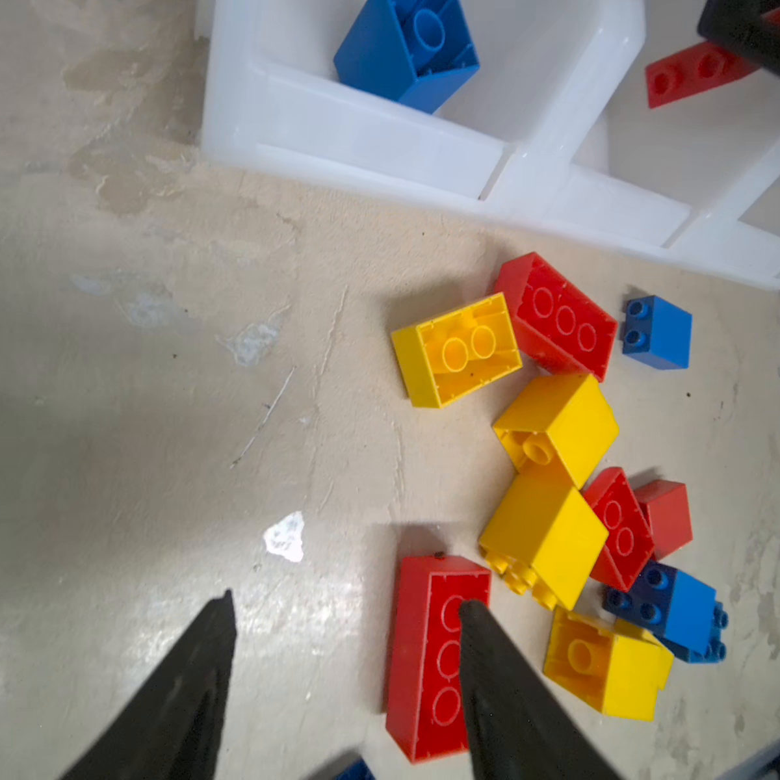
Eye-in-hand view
gripper-frame vertical shift to the long red lego at pixel (427, 655): down 7.4 cm
the long red lego at pixel (427, 655) left or right of hand: right
end effector advance needed to reach the long red lego at pixel (427, 655): 4.2 cm
